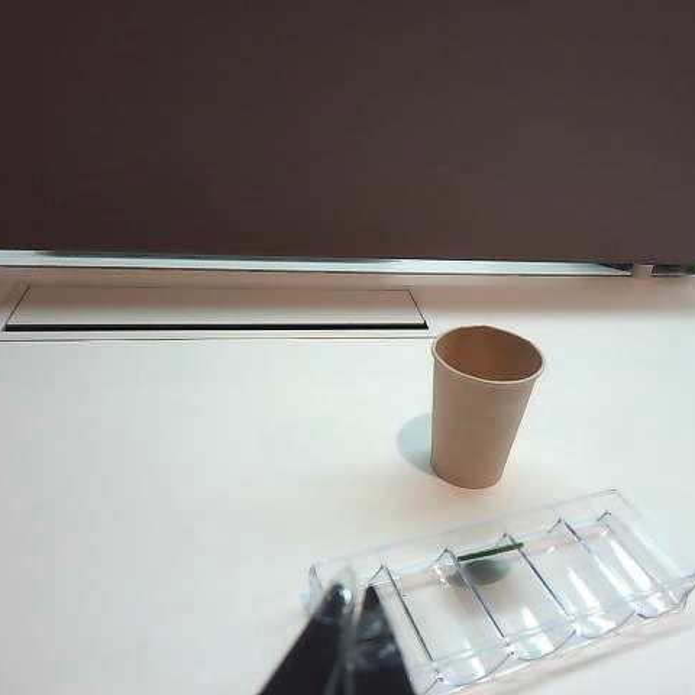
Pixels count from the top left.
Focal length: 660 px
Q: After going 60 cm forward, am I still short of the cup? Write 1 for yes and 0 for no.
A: 0
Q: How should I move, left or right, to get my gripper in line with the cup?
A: right
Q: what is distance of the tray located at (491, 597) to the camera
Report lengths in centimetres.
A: 36.1
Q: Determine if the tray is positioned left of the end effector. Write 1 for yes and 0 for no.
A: 0
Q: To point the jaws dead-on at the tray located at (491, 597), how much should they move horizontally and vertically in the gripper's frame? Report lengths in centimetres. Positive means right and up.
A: 4.9, -21.5
